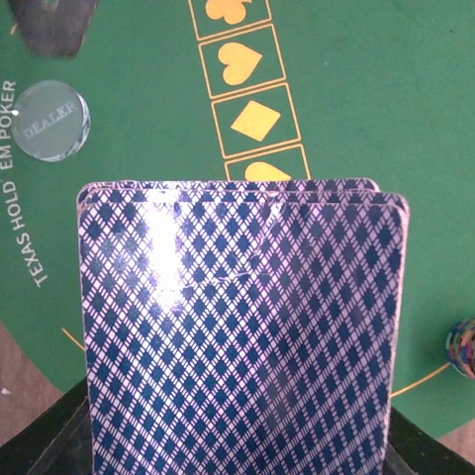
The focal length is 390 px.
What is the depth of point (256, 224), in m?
0.065
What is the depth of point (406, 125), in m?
0.259
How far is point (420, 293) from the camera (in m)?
0.253
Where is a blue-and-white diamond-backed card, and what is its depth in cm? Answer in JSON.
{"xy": [242, 309], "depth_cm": 6.6}
